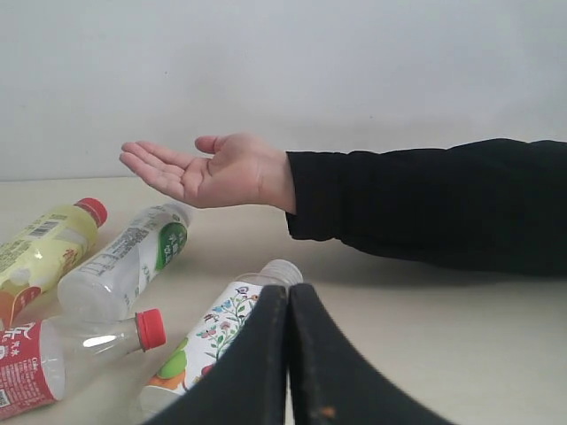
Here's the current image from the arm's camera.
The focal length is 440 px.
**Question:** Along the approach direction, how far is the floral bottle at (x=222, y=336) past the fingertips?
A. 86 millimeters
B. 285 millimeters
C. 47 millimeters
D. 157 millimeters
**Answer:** D.

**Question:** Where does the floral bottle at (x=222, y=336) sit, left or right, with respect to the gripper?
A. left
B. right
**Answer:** A.

